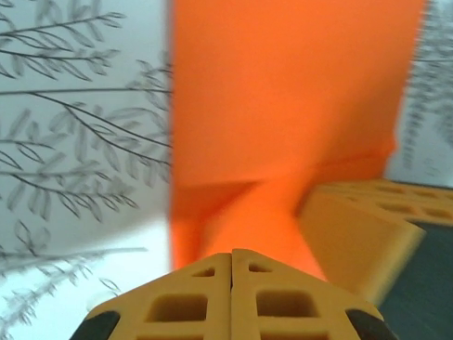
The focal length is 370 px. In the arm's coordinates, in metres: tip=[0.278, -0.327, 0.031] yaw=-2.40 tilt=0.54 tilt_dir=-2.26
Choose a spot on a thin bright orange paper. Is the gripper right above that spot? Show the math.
Thin bright orange paper: at (299, 4)
Going straight down, the gripper lands at: (193, 225)
Error right in the picture ≈ 0.036 m
Error up in the picture ≈ 0.063 m
Picture right, in the arm's axes = (cos(yaw), sin(yaw)) = (cos(-2.40), sin(-2.40)) = (-0.737, -0.675)
Picture up, in the arm's axes = (-sin(yaw), cos(yaw)) = (0.675, -0.737)
Move = error right × picture right + error up × picture up = 0.036 × (-0.737, -0.675) + 0.063 × (0.675, -0.737) = (0.016, -0.071) m
New position = tip + move = (0.278, -0.327) + (0.016, -0.071) = (0.294, -0.398) m
Distance to move = √(0.016² + (-0.071)²) = 0.073 m
Lined up (within 0.02 m)? 0.073 ≥ 0.02, so no
